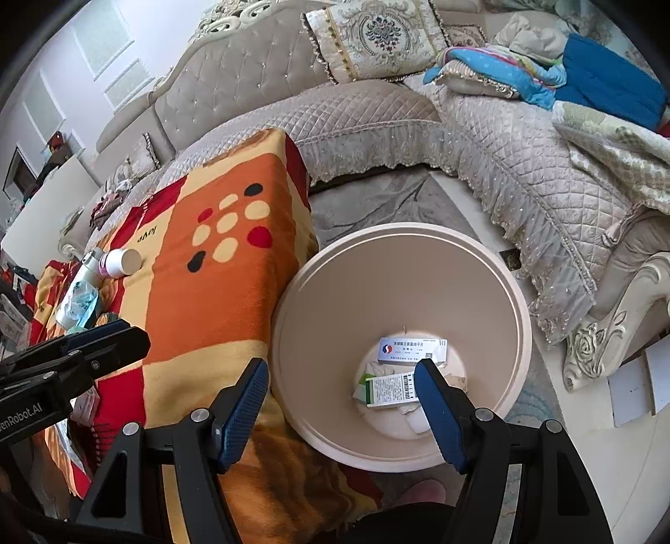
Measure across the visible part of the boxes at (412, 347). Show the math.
Real size ≈ 4.5 cm
Edge pixels: (412, 337), (412, 363)
Size in the image = 363 - 337 = 26 px
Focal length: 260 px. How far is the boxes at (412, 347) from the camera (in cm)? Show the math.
Depth = focal length * real size / size in the image = 260 * 4.5 / 26 = 45.0 cm
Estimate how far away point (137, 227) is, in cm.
42.5
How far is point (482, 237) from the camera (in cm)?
73.9
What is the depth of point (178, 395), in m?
0.169
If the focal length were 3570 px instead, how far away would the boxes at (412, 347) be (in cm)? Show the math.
Depth = focal length * real size / size in the image = 3570 * 4.5 / 26 = 617.9 cm
